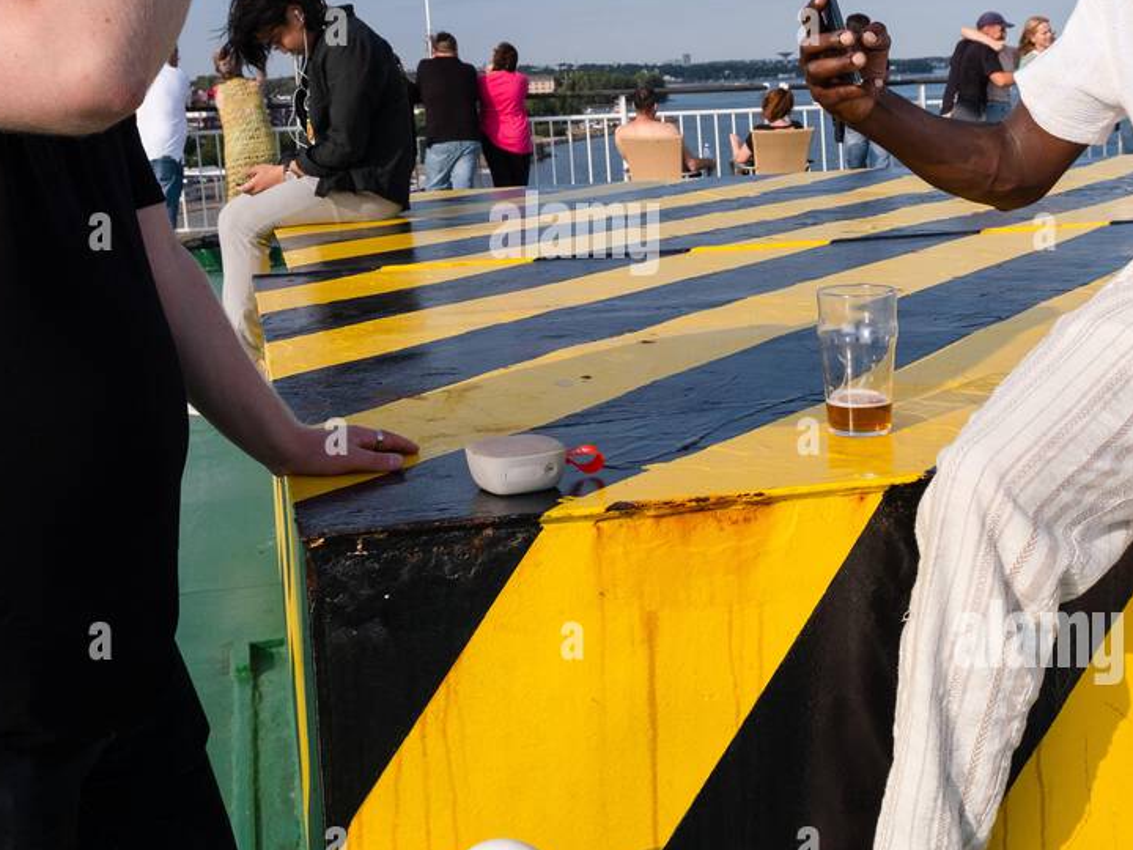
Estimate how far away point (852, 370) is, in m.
2.21
